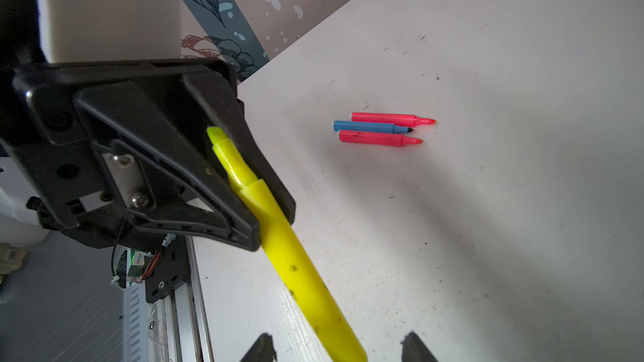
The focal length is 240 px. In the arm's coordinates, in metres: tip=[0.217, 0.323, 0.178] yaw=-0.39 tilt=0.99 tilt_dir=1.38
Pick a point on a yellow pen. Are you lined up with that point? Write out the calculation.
Yellow pen: at (304, 279)
Where the gripper would land if lowered straight down: (336, 344)
Error right in the image: about -0.009 m
Error up in the image: about 0.021 m
Image right, in the arm's axes = (cos(yaw), sin(yaw)) = (cos(-0.39), sin(-0.39)) = (0.925, -0.380)
Image up, in the arm's axes = (-sin(yaw), cos(yaw)) = (0.380, 0.925)
Move = error right * image right + error up * image up = -0.009 * (0.925, -0.380) + 0.021 * (0.380, 0.925) = (0.000, 0.023) m
New position = tip + move = (0.217, 0.323) + (0.000, 0.023) = (0.217, 0.346) m
Distance to move = sqrt(0.000^2 + 0.023^2) = 0.023 m
Lined up (within 0.02 m)? 0.023 >= 0.02, so no
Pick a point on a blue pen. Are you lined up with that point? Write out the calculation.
Blue pen: at (366, 127)
Where the gripper would land if lowered straight down: (336, 344)
Error right in the image: about 0.002 m
Error up in the image: about 0.256 m
Image right, in the arm's axes = (cos(yaw), sin(yaw)) = (cos(-0.39), sin(-0.39)) = (0.925, -0.380)
Image up, in the arm's axes = (-sin(yaw), cos(yaw)) = (0.380, 0.925)
Move = error right * image right + error up * image up = 0.002 * (0.925, -0.380) + 0.256 * (0.380, 0.925) = (0.099, 0.236) m
New position = tip + move = (0.217, 0.323) + (0.099, 0.236) = (0.316, 0.559) m
Distance to move = sqrt(0.099^2 + 0.236^2) = 0.256 m
Lined up (within 0.02 m)? 0.256 >= 0.02, so no
